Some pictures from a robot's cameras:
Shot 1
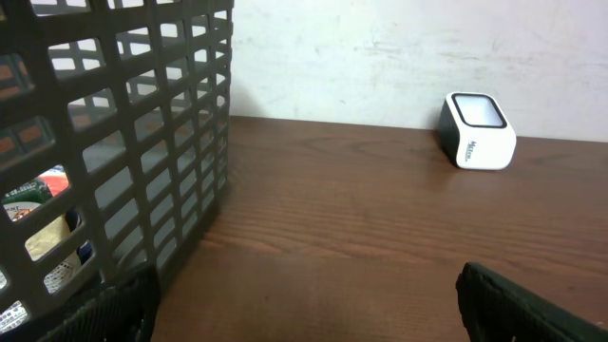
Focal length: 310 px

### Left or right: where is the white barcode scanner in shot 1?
right

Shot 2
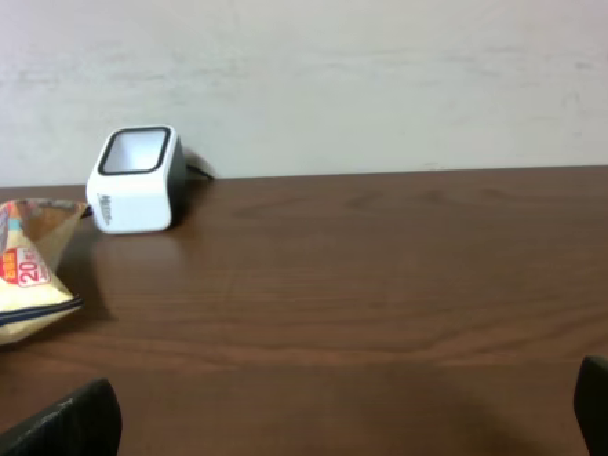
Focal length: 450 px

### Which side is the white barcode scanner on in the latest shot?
left

